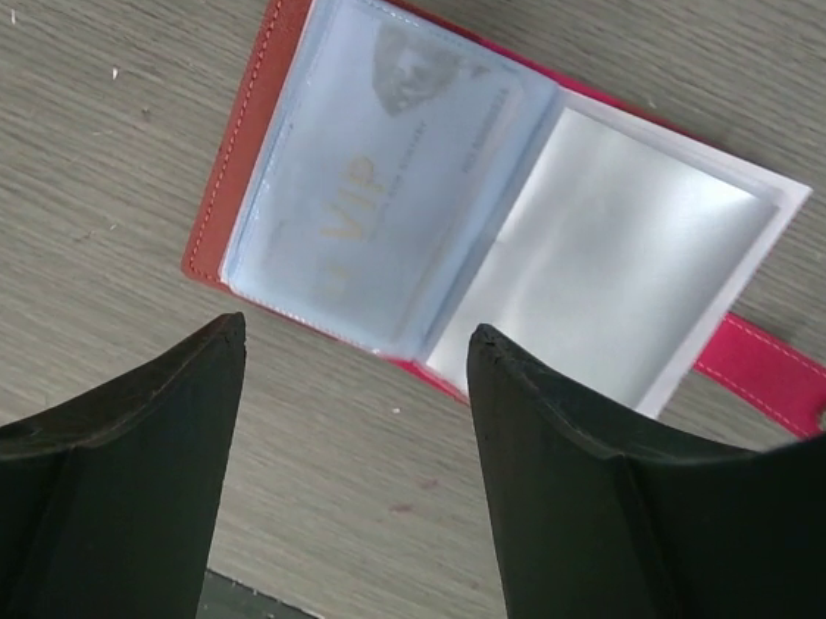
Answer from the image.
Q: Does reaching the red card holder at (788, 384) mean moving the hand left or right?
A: right
